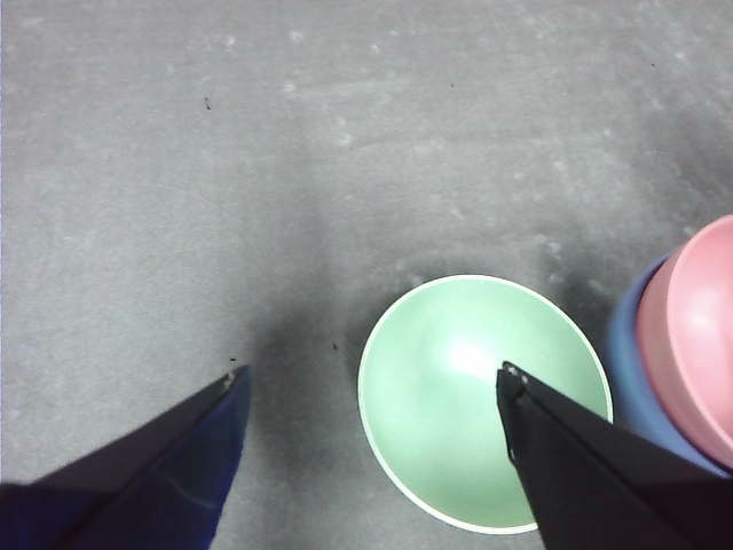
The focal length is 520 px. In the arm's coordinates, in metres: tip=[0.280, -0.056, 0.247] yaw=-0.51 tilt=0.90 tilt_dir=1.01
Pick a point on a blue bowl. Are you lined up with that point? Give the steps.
Blue bowl: pixel (637, 409)
Going straight down, the gripper lands at: (349, 509)
Gap right in the picture ≈ 0.160 m
Gap up in the picture ≈ 0.042 m
Picture right, in the arm's axes = (cos(yaw), sin(yaw)) = (cos(-0.51), sin(-0.51)) = (0.873, -0.488)
Picture up, in the arm's axes = (-sin(yaw), cos(yaw)) = (0.488, 0.873)
Move = gap right × picture right + gap up × picture up = 0.160 × (0.873, -0.488) + 0.042 × (0.488, 0.873) = (0.160, -0.041) m
New position = tip + move = (0.280, -0.056) + (0.160, -0.041) = (0.440, -0.097) m
Distance to move = √(0.160² + (-0.041)²) = 0.165 m
Lined up (within 0.02 m)? 0.165 ≥ 0.02, so no
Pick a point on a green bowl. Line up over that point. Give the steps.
Green bowl: pixel (436, 350)
Going straight down, the gripper lands at: (349, 509)
Gap right in the picture ≈ 0.060 m
Gap up in the picture ≈ 0.102 m
Picture right, in the arm's axes = (cos(yaw), sin(yaw)) = (cos(-0.51), sin(-0.51)) = (0.873, -0.488)
Picture up, in the arm's axes = (-sin(yaw), cos(yaw)) = (0.488, 0.873)
Move = gap right × picture right + gap up × picture up = 0.060 × (0.873, -0.488) + 0.102 × (0.488, 0.873) = (0.102, 0.060) m
New position = tip + move = (0.280, -0.056) + (0.102, 0.060) = (0.382, 0.004) m
Distance to move = √(0.102² + 0.060²) = 0.118 m
Lined up to begin with (within 0.02 m)? 0.118 ≥ 0.02, so no
